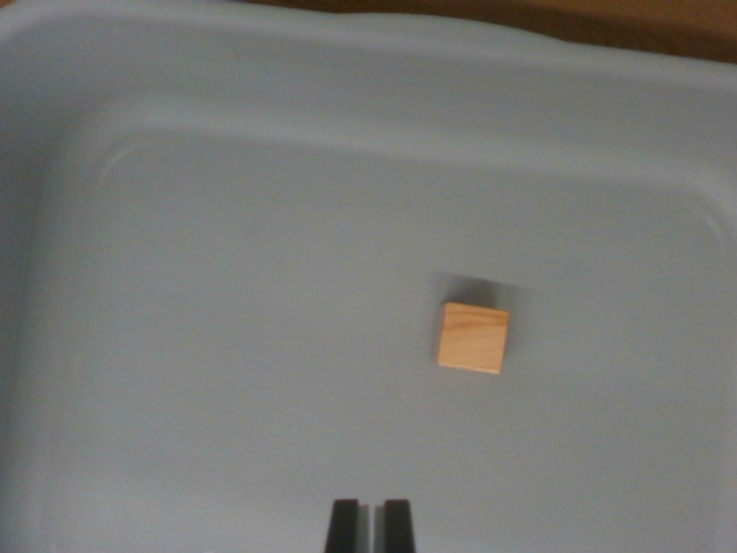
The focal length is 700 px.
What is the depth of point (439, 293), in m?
0.523
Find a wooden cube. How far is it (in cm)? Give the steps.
Pixel: (475, 331)
Opposite edges: (441, 333), (505, 342)
Apparent span = √((505 - 441)² + (342 - 333)²) = 65 px
True span ≈ 4.4 cm
Depth = focal length · true span / apparent span = 700 · 4.4 / 65 = 47.4 cm
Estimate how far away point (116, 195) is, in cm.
51.9
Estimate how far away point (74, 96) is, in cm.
49.0
